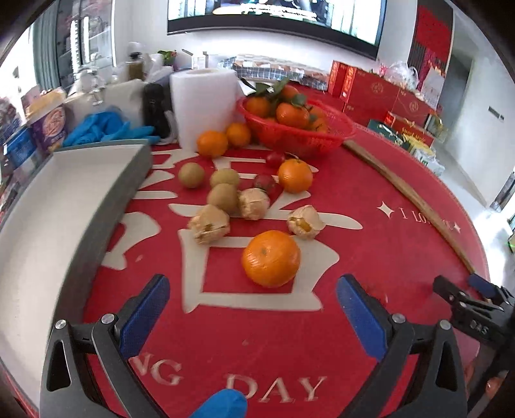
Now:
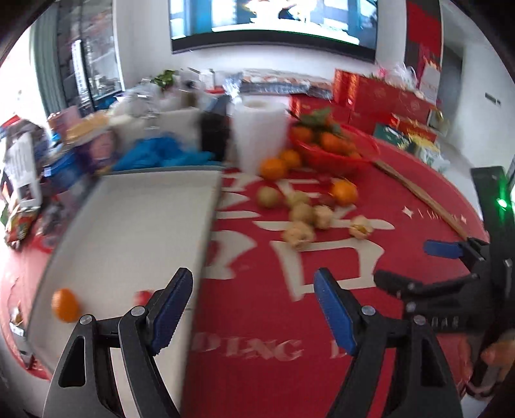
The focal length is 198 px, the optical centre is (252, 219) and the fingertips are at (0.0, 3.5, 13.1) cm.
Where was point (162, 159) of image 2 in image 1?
[101, 135]
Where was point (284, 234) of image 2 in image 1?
[190, 222]
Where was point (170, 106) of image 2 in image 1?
[117, 79]
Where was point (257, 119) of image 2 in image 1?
[196, 87]
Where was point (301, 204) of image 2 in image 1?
[222, 184]
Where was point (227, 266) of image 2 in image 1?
[123, 254]
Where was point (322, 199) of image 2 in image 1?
[257, 181]
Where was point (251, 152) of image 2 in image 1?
[190, 125]
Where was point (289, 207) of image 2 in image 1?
[211, 188]
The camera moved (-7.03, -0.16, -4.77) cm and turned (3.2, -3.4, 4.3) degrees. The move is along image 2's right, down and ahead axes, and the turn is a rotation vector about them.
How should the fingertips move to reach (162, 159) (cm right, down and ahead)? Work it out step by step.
Same point in image 1: (101, 135)
Lens distortion: too large to triangulate
Depth ~ 26.7 cm
Right of the camera ~ -13.7 cm
Down from the camera ~ -9.0 cm
From the fingertips = (right, down, depth) - fingertips = (-13.7, -9.0, 26.7) - (0.0, 3.5, 13.1) = (-13.7, -12.5, 13.6) cm
Between the fingers? no
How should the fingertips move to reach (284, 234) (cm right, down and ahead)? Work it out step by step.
Same point in image 1: (190, 222)
Lens distortion: small
Without the rotation = (190, 222) rotated by (-3.2, 3.4, -4.3) degrees = (203, 237)
Shift in x = 203 - 284 = -81 px
Pixels from centre = 203 - 252 = -49 px
Depth = (focal length * move right - pixels from centre * move ahead) / shift = (198 * (-7.03) - (-49) * (-4.77)) / (-81) = (-1391.94 - 233.73) / (-81) = -1625.67 / (-81) = 20.1 cm
Right of the camera = (x - centre x) * depth / focal length = (284 - 252) * 20.1 / 198 = 3.2 cm
Down from the camera = (y - centre y) * depth / focal length = (234 - 219) * 20.1 / 198 = 1.5 cm
From the fingertips = (right, down, depth) - fingertips = (3.2, 1.5, 20.1) - (0.0, 3.5, 13.1) = (3.2, -2.0, 7.0) cm
Between the fingers? no
